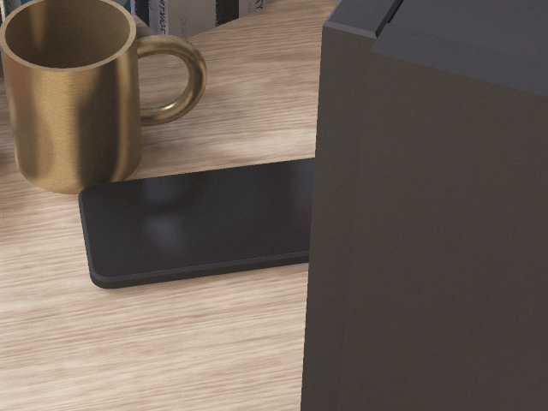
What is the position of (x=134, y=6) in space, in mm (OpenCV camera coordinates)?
(-86, -123, 834)

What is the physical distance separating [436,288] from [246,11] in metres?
0.505

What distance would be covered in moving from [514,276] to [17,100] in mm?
398

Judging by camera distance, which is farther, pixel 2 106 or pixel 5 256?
pixel 2 106

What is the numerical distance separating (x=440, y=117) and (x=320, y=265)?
0.075 meters

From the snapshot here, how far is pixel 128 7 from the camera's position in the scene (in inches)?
31.23

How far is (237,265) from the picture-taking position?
0.670 metres

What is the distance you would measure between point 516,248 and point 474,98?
4.5 centimetres

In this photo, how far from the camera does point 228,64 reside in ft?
2.636

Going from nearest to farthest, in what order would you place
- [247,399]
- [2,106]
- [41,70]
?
[247,399] → [41,70] → [2,106]

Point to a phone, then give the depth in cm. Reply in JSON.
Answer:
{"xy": [198, 223], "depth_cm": 68.9}

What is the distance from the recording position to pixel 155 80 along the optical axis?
0.790 metres

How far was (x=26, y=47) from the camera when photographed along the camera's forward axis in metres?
0.715

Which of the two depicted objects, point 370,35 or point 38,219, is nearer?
point 370,35

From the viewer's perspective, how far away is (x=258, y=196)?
2.314ft

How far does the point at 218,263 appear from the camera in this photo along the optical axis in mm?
668

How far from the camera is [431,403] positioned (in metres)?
0.388

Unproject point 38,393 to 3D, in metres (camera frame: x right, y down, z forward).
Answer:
(-0.107, 0.085, 0.615)
